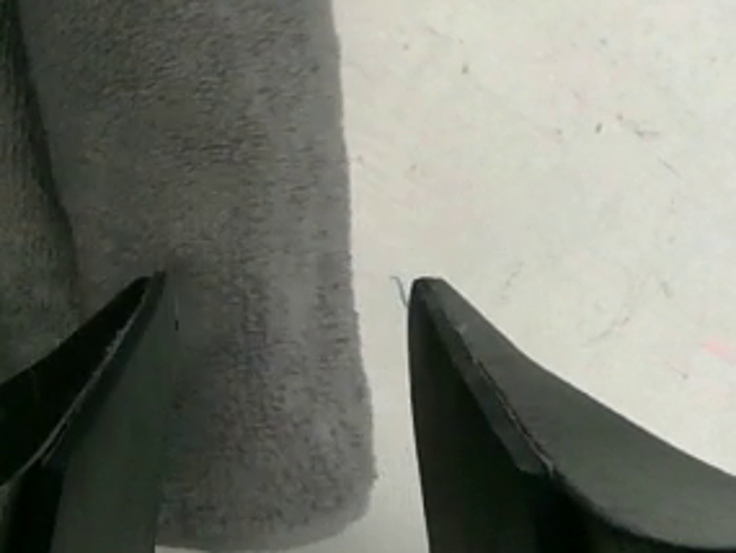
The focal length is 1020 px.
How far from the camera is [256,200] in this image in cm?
17.5

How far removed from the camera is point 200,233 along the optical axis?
173 millimetres

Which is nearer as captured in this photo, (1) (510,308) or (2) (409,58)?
(2) (409,58)

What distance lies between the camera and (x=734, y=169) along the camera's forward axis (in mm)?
313

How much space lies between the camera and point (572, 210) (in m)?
0.29

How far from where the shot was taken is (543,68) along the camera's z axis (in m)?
0.28

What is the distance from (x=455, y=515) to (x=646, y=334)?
0.671 ft

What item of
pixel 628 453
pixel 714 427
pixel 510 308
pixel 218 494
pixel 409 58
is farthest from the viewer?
pixel 714 427

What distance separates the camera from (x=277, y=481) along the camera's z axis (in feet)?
0.57

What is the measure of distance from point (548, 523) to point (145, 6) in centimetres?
12.3

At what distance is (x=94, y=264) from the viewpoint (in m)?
0.18

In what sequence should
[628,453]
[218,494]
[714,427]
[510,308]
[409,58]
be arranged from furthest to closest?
[714,427], [510,308], [409,58], [218,494], [628,453]

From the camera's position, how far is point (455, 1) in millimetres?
264

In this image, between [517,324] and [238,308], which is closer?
[238,308]

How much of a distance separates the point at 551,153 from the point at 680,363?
0.08m

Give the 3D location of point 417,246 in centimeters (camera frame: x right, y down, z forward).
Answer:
(1.2, -0.8, 26.6)

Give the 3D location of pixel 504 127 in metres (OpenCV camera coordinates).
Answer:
(0.037, -0.040, 0.275)

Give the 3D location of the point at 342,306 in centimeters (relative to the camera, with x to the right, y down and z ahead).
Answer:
(-0.5, 0.5, 18.7)

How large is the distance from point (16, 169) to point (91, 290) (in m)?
0.03

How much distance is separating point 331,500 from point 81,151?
0.244 ft

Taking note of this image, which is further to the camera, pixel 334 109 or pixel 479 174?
pixel 479 174

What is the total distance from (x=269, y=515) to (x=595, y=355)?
14.8 cm

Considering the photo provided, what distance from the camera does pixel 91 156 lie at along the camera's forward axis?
6.84 inches
